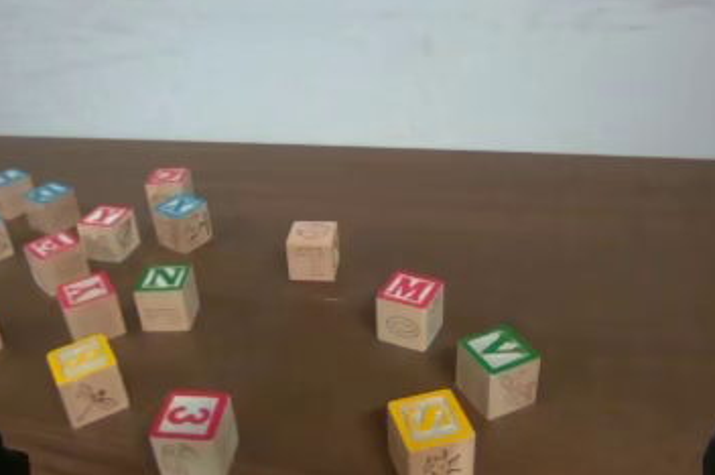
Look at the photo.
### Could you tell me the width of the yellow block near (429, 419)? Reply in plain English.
The estimated width of the yellow block near (429, 419) is 3.0 centimeters.

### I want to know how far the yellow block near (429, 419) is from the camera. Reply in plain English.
The yellow block near (429, 419) lies at roughly 28.9 centimeters from the camera.

